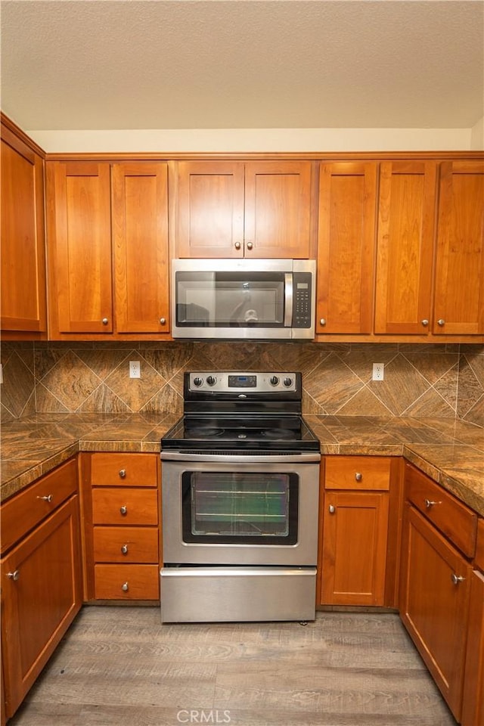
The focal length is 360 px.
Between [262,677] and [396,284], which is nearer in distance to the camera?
[262,677]

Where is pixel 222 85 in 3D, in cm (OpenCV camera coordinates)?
(-10, -141, 184)

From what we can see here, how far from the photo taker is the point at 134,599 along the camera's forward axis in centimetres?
187

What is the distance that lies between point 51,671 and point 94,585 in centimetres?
36

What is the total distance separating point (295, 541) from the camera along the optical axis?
179cm

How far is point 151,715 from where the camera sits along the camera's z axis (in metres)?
1.38

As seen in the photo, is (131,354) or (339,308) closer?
(339,308)

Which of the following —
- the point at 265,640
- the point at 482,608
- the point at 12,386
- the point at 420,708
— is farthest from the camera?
the point at 12,386

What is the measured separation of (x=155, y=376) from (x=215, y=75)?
5.44ft

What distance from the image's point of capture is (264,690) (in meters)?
1.49

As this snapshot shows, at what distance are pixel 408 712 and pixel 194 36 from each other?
113 inches

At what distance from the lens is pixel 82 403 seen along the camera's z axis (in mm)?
2391

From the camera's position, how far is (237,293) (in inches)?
76.8

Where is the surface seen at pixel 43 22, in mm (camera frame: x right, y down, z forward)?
(-811, -1393, 1490)

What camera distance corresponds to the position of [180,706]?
1412 mm

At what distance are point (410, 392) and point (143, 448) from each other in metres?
1.67

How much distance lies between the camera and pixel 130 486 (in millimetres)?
1820

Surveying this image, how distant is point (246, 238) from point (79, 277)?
95cm

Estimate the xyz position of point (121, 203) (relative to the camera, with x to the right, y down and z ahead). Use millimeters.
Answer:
(-657, -871, 1985)

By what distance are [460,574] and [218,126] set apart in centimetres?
255

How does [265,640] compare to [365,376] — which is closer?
[265,640]

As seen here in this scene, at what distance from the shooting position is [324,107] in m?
2.03

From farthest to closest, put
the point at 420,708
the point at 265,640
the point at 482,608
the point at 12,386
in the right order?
1. the point at 12,386
2. the point at 265,640
3. the point at 420,708
4. the point at 482,608
